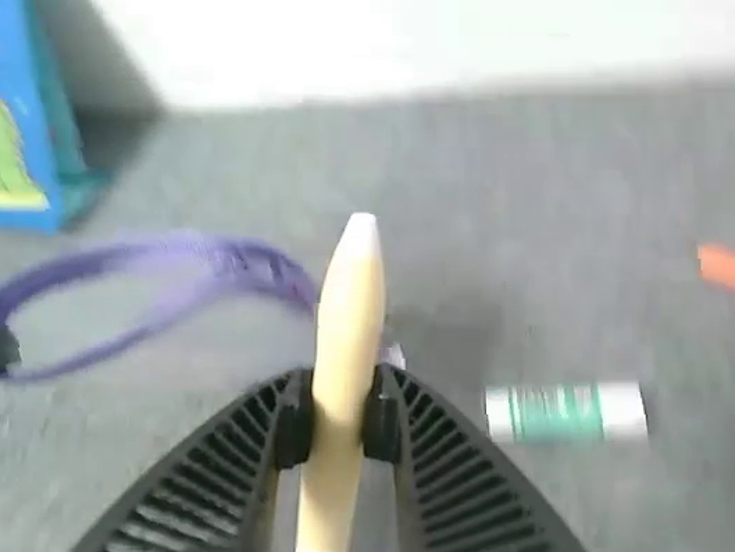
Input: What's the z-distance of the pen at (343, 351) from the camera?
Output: Approx. 118 mm.
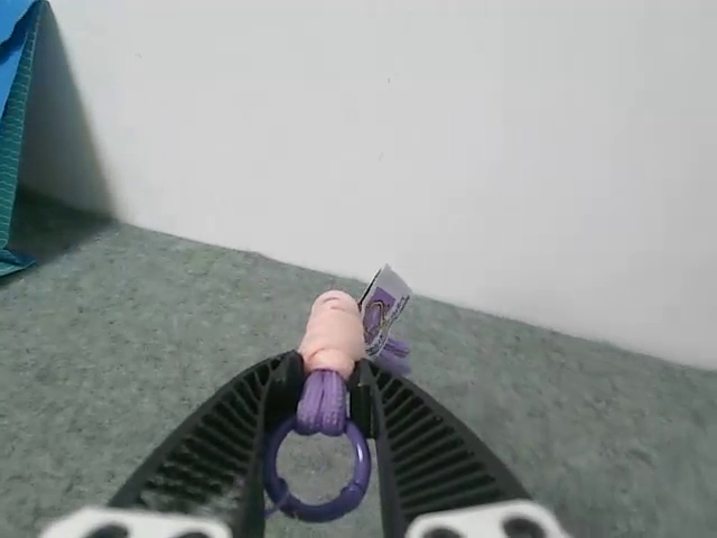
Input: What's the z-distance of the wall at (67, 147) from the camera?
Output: Approx. 474 mm.
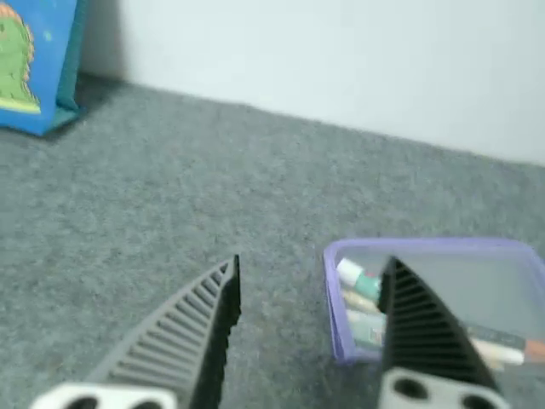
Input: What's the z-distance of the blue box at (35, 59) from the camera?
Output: Approx. 402 mm.
